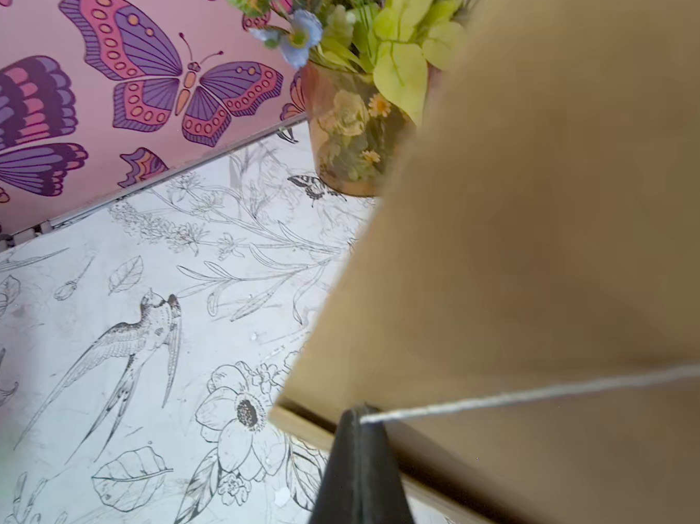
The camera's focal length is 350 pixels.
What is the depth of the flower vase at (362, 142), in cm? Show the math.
Physical size ≈ 15.3 cm
Opposite edges: (353, 73), (370, 196)
Apparent size = √((370 - 353)² + (196 - 73)²) = 124 px
Distance = focal length · physical size / apparent size = 350 · 15.3 / 124 = 43.2 cm
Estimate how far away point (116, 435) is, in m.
0.289
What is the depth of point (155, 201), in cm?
45.8
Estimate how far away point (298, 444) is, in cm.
28.5
